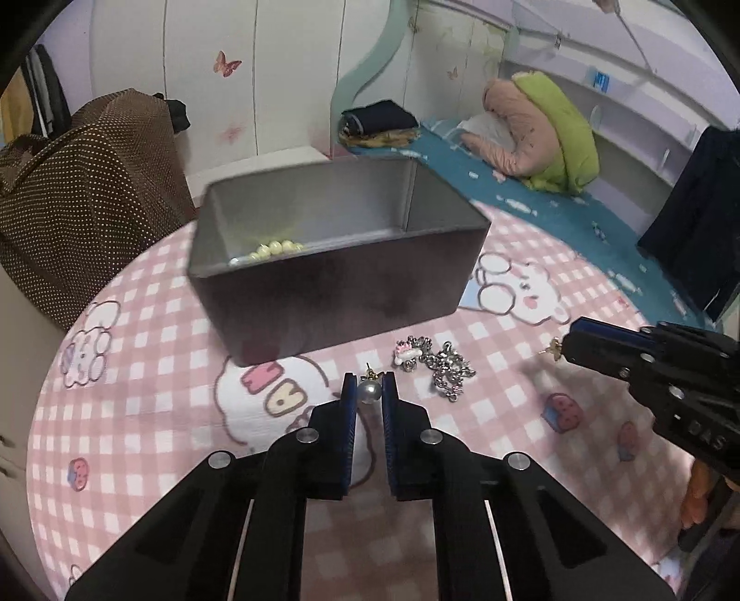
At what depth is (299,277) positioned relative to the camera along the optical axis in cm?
11.5

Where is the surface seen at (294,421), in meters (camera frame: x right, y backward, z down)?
(-0.038, -0.131, 0.055)

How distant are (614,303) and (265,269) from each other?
0.299 m

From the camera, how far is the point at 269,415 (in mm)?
131

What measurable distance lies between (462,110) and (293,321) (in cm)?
195.8

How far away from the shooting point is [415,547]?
9.4 cm

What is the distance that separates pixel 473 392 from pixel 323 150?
1521 millimetres

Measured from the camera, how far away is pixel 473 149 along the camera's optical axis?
4.023ft

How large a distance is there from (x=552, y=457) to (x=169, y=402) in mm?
217

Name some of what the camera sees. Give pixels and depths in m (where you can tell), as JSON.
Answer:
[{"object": "dark grey open box", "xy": [342, 259], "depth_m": 0.115}, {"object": "pink charm", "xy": [404, 353], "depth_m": 0.158}, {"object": "pearl earring", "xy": [369, 392], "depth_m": 0.127}, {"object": "cream bead string", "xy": [273, 248]}, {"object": "brown dotted bag", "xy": [79, 194]}]

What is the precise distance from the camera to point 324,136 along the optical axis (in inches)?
50.43

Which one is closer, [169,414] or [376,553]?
[376,553]

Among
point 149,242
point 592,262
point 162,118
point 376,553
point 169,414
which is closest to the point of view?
point 376,553

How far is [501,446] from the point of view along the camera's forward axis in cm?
12.7

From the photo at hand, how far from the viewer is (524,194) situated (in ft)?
3.364

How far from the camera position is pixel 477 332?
0.175m

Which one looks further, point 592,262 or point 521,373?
point 592,262

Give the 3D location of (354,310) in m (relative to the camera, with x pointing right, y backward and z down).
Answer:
(-0.009, -0.144, 0.001)
